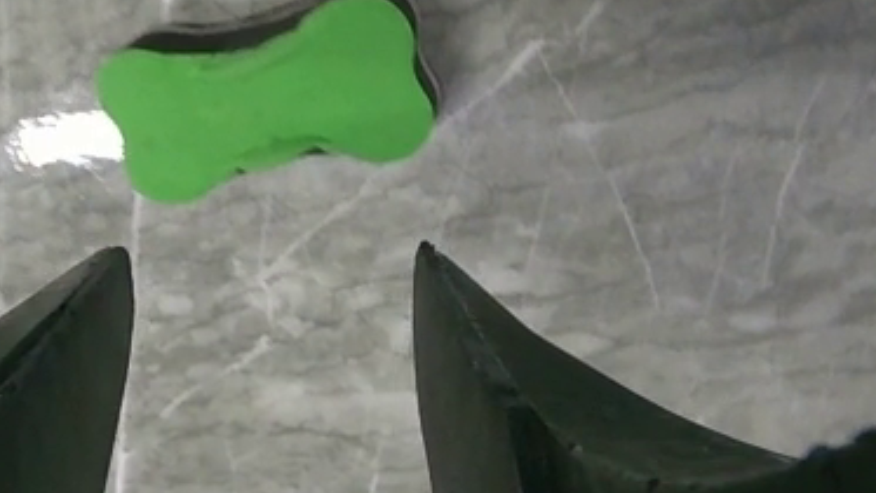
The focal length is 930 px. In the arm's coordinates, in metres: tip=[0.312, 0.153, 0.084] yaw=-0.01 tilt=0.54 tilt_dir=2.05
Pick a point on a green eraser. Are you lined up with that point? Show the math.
Green eraser: at (325, 73)
Spot straight below the gripper: (349, 148)
Gap right in the picture ≈ -0.005 m
Gap up in the picture ≈ 0.017 m
Picture right, in the arm's axes = (cos(yaw), sin(yaw)) = (cos(-0.01), sin(-0.01)) = (1.000, -0.010)
Picture up, in the arm's axes = (-sin(yaw), cos(yaw)) = (0.010, 1.000)
Move = gap right × picture right + gap up × picture up = -0.005 × (1.000, -0.010) + 0.017 × (0.010, 1.000) = (-0.005, 0.017) m
Target = tip + move = (0.312, 0.153) + (-0.005, 0.017) = (0.307, 0.170) m
Length of the move = √((-0.005)² + 0.017²) = 0.018 m
Lined up (within 0.02 m)? 0.018 < 0.02, so yes
